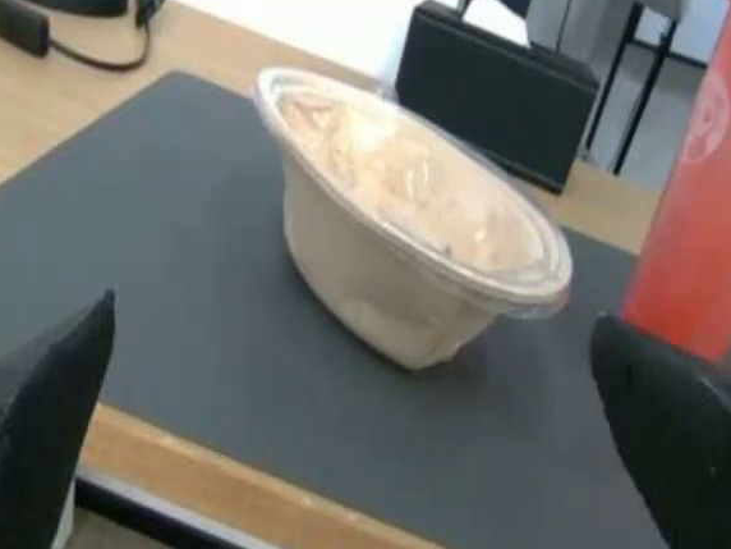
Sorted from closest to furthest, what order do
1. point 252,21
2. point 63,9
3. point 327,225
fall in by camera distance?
1. point 327,225
2. point 63,9
3. point 252,21

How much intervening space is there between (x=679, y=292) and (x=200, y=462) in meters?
0.27

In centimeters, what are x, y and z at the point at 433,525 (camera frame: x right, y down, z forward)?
(2.7, 7.4, 24.5)

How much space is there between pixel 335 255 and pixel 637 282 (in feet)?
0.62

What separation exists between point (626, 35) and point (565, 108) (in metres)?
2.17

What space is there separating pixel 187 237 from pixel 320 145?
97 millimetres

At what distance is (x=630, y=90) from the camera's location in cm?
277.0

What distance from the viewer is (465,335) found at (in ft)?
1.01

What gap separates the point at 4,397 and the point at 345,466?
0.581 feet

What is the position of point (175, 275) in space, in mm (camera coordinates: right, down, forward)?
(-99, 0, 317)

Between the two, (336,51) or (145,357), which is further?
(336,51)

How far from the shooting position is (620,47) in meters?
2.54

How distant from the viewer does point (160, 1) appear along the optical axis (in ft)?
2.34

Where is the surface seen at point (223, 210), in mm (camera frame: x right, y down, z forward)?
(-91, -30, 390)

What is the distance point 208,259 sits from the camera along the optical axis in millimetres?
339

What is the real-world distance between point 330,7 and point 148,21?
0.26m

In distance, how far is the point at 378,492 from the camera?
0.25m

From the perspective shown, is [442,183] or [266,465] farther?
[442,183]

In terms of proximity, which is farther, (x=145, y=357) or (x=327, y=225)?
(x=327, y=225)

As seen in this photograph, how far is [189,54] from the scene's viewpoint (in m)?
0.65

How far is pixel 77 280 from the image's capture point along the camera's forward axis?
0.932 feet

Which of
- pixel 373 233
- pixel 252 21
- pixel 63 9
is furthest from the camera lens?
pixel 252 21

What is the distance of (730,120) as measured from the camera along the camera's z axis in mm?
332
